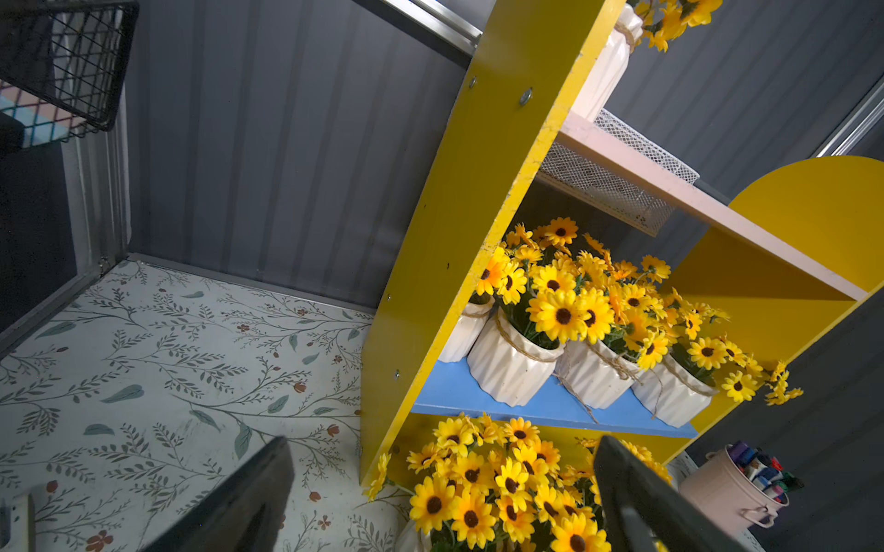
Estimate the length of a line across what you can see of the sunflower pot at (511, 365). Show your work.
Actual size ≈ 7.8 cm
Edges: (491, 396), (525, 337)
Size in the image = sqrt((525 - 491)^2 + (396 - 337)^2) = 68 px
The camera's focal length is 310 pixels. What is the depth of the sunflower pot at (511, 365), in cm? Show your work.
Distance from the camera = focal length * actual size / size in the image = 310 * 7.8 / 68 = 35.6 cm
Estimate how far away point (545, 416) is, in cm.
36.8
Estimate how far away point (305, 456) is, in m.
0.361
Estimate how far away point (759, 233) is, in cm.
27.9
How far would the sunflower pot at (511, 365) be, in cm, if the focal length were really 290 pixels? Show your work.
Distance from the camera = focal length * actual size / size in the image = 290 * 7.8 / 68 = 33.3 cm
